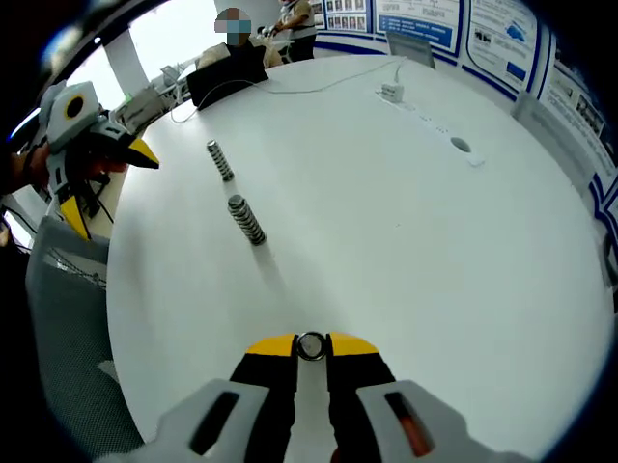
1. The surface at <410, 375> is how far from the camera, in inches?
Depth: 4.6 inches.
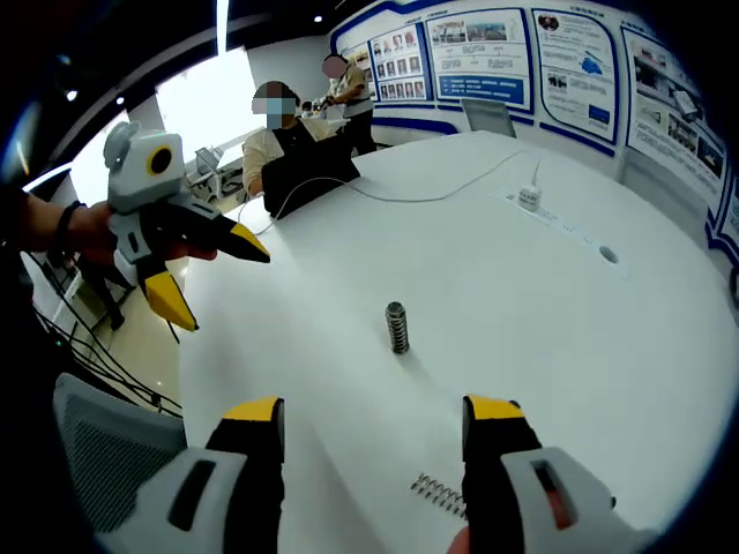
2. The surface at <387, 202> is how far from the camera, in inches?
Depth: 16.4 inches.
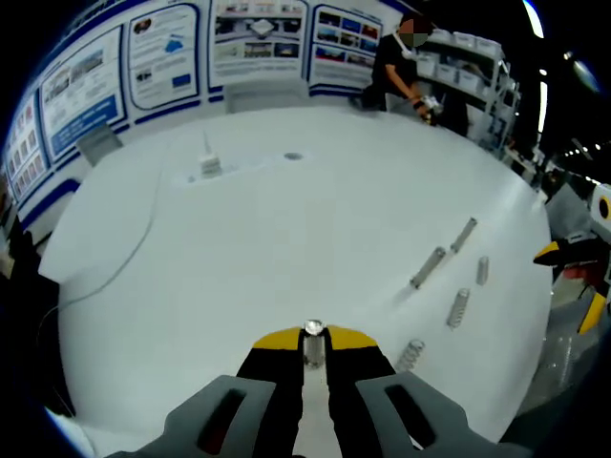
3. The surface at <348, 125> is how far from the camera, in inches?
Depth: 26.0 inches.
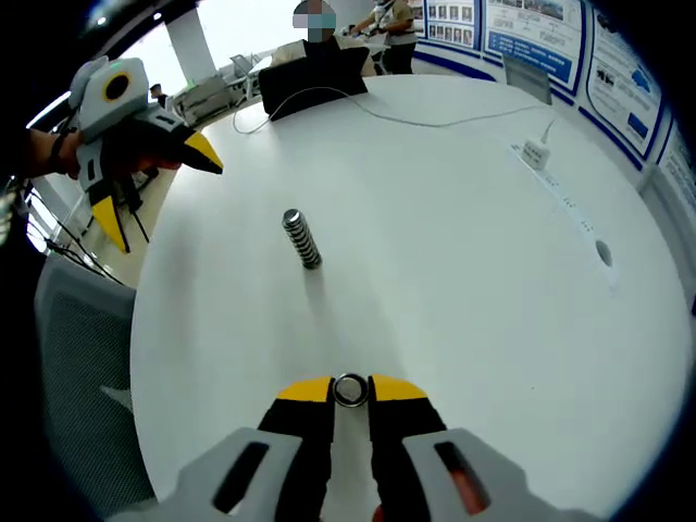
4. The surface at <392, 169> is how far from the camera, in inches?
Depth: 9.6 inches.
